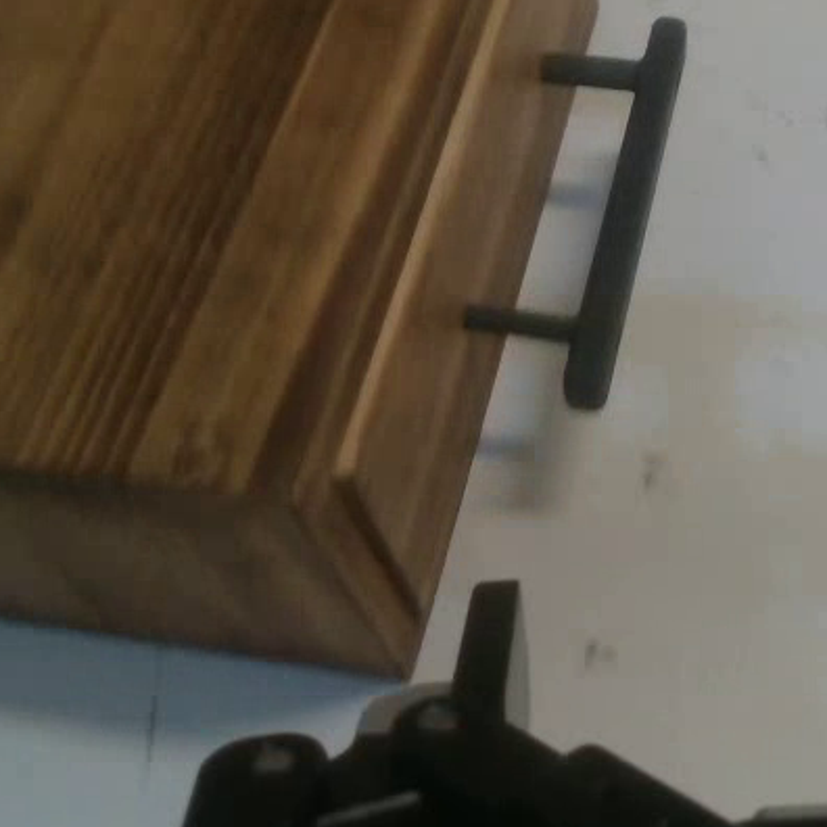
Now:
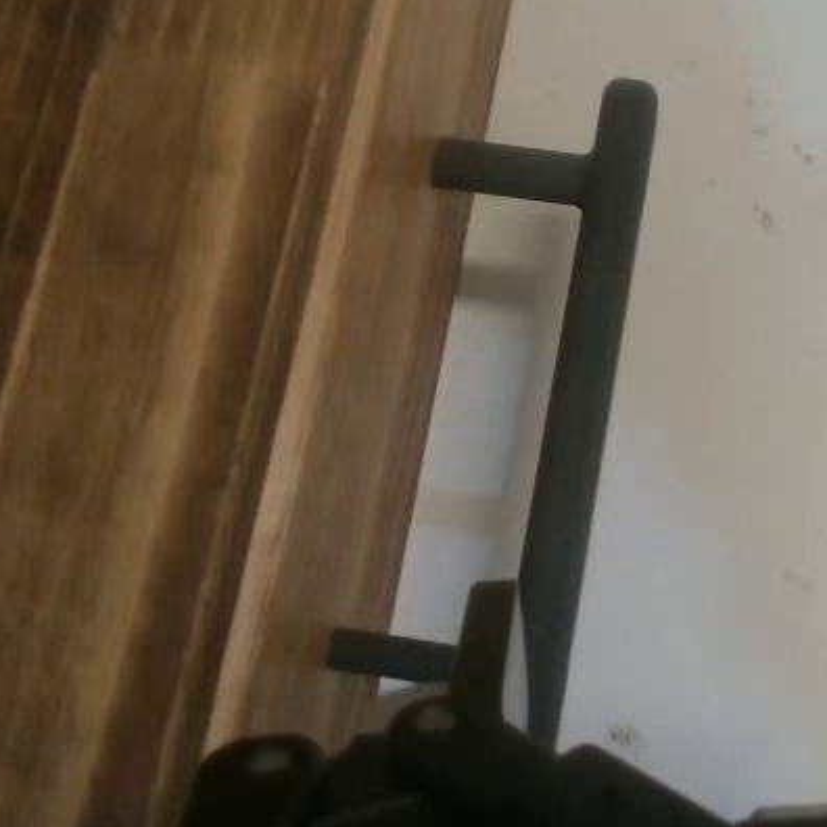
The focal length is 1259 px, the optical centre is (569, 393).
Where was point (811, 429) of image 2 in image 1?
[793, 271]
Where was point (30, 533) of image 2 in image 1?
[312, 145]
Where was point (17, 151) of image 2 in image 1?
out of view
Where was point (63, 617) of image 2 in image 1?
[330, 182]
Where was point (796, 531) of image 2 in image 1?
[782, 330]
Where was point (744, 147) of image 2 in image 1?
[747, 115]
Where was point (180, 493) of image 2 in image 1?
[399, 130]
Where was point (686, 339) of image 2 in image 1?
[705, 222]
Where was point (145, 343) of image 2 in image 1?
[382, 61]
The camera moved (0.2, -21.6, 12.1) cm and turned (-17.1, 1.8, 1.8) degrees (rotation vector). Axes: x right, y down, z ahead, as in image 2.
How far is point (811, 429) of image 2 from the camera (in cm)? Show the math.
Match in image 1: (793, 271)
Lens distortion: small
Corrected for the turn = (793, 271) rotated by (17.1, -1.8, -1.8) degrees = (758, -137)
Parallax in y = -137 - 429 = -566 px
Pixels from centre = -137 - 393 = -530 px
Depth = (focal length * move down - pixels from centre * move ahead) / parallax = (1259 * (-21.6) - (-530) * 12.1) / (-566) = (-27194.4 - (-6413)) / (-566) = -20781.4 / (-566) = 36.7 cm
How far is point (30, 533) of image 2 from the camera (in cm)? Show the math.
Match in image 1: (312, 145)
Lens distortion: small
Corrected for the turn = (312, 145) rotated by (17.1, -1.8, -1.8) degrees = (224, -277)
Parallax in y = -277 - 533 = -810 px
Pixels from centre = -277 - 393 = -670 px
Depth = (focal length * move down - pixels from centre * move ahead) / parallax = (1259 * (-21.6) - (-670) * 12.1) / (-810) = (-27194.4 - (-8107)) / (-810) = -19087.4 / (-810) = 23.6 cm
